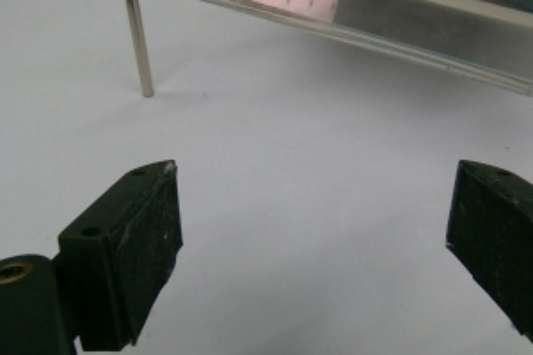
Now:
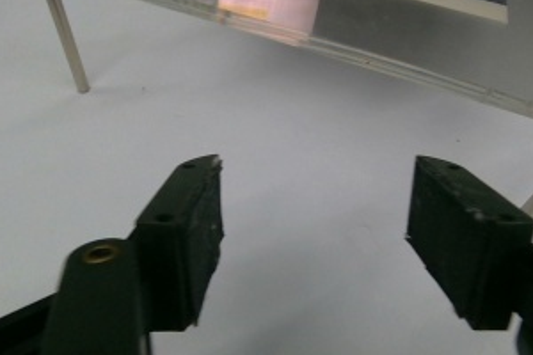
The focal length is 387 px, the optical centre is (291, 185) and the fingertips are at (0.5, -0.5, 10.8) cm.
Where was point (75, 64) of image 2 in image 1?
[144, 70]
